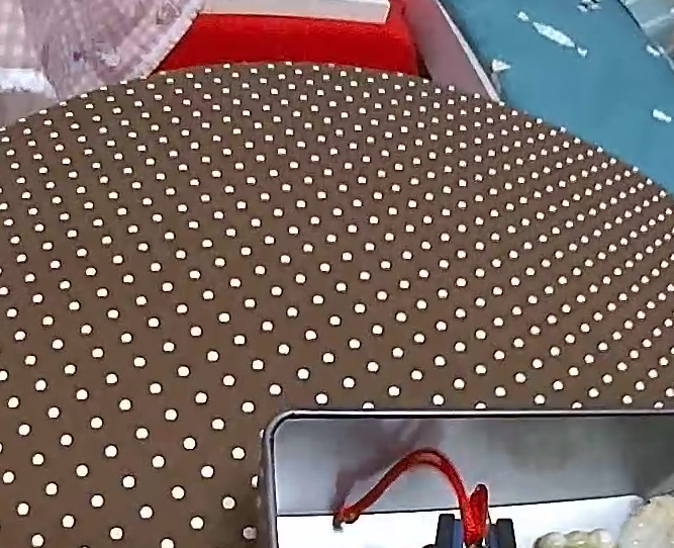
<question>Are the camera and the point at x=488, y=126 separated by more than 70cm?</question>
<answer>No.</answer>
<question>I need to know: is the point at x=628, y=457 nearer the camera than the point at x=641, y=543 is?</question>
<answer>No.</answer>
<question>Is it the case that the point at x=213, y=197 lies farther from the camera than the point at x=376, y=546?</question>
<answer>Yes.</answer>
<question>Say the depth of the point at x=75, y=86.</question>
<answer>106.7cm.</answer>
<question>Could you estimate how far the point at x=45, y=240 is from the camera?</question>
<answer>24.1cm.</answer>
